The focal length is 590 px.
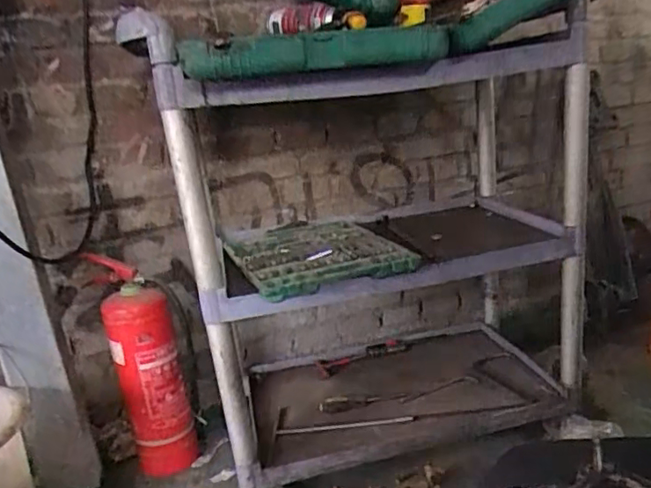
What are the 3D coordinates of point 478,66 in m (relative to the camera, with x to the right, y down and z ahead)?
(0.236, -0.269, 0.909)

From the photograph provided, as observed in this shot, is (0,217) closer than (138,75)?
Yes

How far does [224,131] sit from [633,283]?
3.660 feet

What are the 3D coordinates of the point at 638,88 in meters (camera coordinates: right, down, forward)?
(1.015, -0.501, 1.876)

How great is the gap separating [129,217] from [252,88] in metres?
0.570

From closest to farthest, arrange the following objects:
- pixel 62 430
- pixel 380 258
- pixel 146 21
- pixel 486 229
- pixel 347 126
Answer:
pixel 146 21 < pixel 380 258 < pixel 62 430 < pixel 486 229 < pixel 347 126

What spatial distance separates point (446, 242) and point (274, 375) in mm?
499

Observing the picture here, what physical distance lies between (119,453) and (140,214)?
0.534m

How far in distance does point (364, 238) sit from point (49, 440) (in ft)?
2.303

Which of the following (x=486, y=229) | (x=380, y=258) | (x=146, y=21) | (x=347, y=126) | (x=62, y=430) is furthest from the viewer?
(x=347, y=126)

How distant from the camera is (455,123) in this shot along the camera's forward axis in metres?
1.446

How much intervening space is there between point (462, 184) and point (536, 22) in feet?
1.482

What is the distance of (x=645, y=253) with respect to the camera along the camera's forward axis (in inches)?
63.31

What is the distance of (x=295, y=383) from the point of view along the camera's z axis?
129.5 cm

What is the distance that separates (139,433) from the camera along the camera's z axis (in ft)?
4.024

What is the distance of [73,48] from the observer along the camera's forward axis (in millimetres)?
1162

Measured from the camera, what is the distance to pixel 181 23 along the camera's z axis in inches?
47.57

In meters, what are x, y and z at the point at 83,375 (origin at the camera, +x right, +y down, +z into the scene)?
(-0.518, 0.286, 1.300)

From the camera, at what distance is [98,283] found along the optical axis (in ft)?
3.976

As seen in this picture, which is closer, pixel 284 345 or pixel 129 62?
pixel 129 62

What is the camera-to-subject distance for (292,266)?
38.33 inches

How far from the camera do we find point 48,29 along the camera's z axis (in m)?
1.131

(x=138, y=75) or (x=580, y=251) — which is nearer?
(x=580, y=251)
